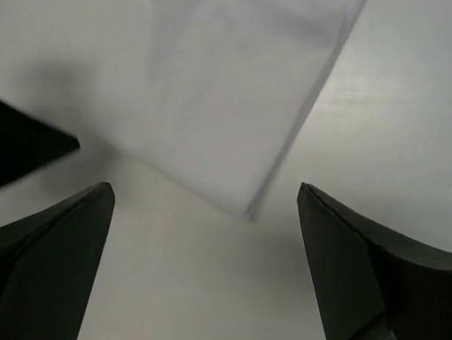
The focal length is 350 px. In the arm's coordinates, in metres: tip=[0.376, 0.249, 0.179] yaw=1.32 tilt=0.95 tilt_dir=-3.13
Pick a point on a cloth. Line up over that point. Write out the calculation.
Cloth: at (242, 19)
Going straight down, the gripper lands at: (277, 175)
Offset right in the picture ≈ -0.029 m
Offset up in the picture ≈ 0.139 m
Picture right, in the arm's axes = (cos(yaw), sin(yaw)) = (cos(1.32), sin(1.32)) = (0.248, 0.969)
Picture up, in the arm's axes = (-sin(yaw), cos(yaw)) = (-0.969, 0.248)
Move = offset right × picture right + offset up × picture up = -0.029 × (0.248, 0.969) + 0.139 × (-0.969, 0.248) = (-0.142, 0.006) m
Goal = tip + move = (0.376, 0.249) + (-0.142, 0.006) = (0.234, 0.255) m
Length of the move = √((-0.142)² + 0.006²) = 0.142 m
Lined up before the move (within 0.02 m)? 0.142 ≥ 0.02, so no
